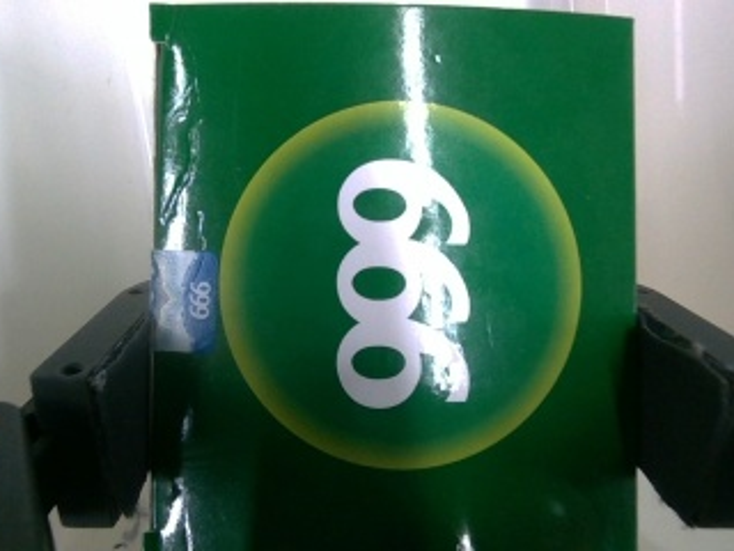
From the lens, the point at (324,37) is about 0.077m away.
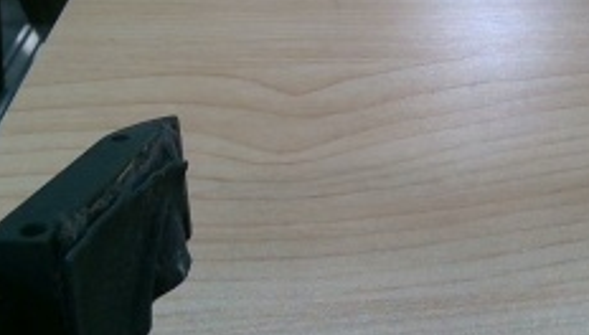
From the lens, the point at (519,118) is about 0.161m away.
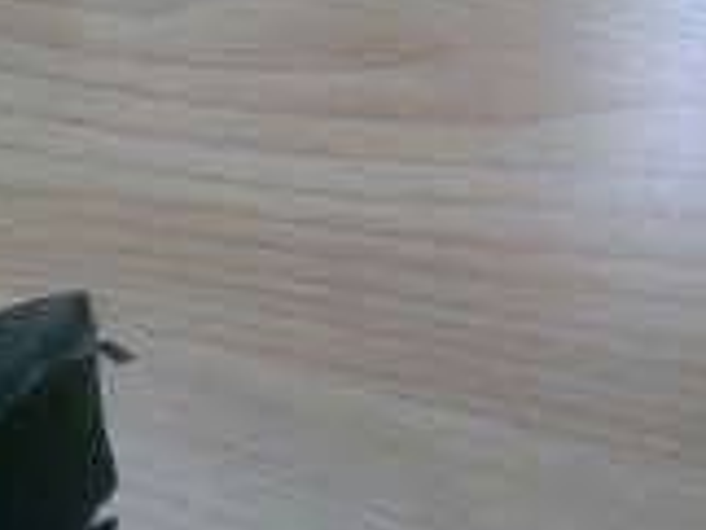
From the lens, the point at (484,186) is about 0.163m away.
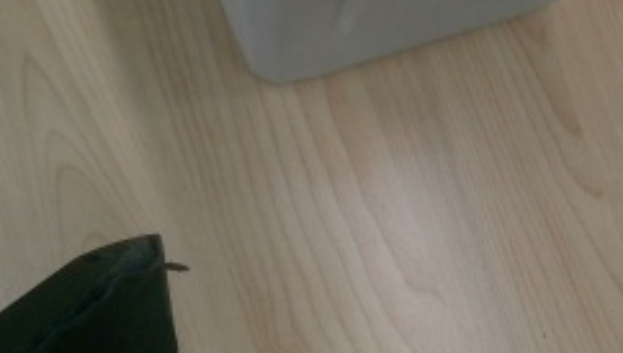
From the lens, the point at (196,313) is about 0.237m away.
